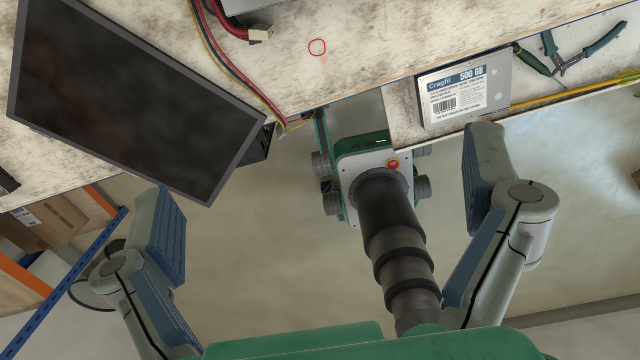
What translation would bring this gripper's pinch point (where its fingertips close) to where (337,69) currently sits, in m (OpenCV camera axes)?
(0.027, -0.146, 0.258)

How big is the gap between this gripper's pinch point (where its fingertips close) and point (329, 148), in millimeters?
836

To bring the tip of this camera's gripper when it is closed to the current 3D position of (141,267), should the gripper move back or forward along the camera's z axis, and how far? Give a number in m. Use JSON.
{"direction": "back", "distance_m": 0.038}

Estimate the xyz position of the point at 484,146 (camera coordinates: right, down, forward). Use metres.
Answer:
(0.056, -0.011, 0.097)

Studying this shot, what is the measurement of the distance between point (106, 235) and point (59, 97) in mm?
1172

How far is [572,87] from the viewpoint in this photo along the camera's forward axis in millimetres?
504

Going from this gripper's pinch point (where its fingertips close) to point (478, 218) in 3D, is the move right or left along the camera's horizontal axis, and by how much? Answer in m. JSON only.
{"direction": "right", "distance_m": 0.053}

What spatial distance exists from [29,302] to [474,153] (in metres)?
1.505

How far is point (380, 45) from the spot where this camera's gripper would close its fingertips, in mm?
308

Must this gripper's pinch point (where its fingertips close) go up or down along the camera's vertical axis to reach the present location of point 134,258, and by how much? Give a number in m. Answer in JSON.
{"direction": "down", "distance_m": 0.026}

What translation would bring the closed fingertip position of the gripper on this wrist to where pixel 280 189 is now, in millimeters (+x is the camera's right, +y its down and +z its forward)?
(-193, 49, 1297)

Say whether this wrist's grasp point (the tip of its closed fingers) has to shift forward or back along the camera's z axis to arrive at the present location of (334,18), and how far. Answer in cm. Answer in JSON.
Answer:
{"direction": "forward", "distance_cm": 22.4}

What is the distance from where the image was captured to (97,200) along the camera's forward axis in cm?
131.9

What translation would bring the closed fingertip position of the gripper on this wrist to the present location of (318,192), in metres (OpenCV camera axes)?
(-0.004, 0.064, 1.314)

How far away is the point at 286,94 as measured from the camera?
40.2 cm

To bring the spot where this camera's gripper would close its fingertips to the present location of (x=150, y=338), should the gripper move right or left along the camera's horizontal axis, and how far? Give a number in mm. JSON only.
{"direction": "left", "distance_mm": 36}

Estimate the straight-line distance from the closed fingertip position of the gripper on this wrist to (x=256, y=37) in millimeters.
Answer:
251

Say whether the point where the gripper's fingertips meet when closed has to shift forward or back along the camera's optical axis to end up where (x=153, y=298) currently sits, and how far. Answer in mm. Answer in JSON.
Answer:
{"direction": "back", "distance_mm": 51}

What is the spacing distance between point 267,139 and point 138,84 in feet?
2.184

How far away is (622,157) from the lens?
137.2 cm
